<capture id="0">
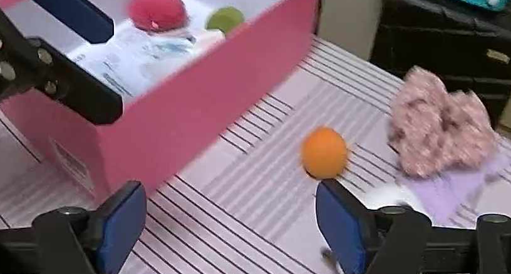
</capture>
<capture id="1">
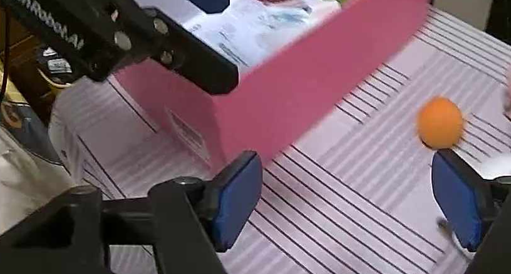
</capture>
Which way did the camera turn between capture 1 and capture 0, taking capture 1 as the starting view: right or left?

Right.

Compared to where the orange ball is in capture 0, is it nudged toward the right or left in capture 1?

Right.

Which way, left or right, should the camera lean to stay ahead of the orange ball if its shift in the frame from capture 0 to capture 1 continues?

Right.

